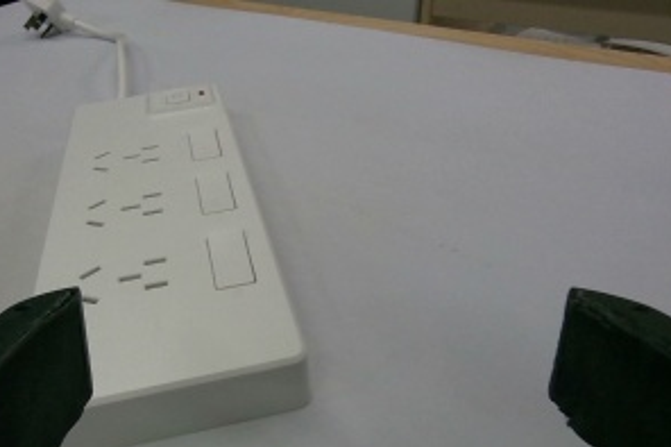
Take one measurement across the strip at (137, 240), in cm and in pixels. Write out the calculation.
True span ≈ 8.3 cm
Edges: (42, 262), (261, 213)
Span in the image = sqrt((261 - 42)^2 + (262 - 213)^2) = 224 px
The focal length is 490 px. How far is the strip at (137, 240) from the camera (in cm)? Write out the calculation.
Distance = focal length * true span / span in the image = 490 * 8.3 / 224 = 18.2 cm
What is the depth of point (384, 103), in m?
0.311
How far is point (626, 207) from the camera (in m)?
0.217
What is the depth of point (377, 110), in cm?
30.4
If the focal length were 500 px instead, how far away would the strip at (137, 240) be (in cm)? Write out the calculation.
Distance = focal length * true span / span in the image = 500 * 8.3 / 224 = 18.5 cm
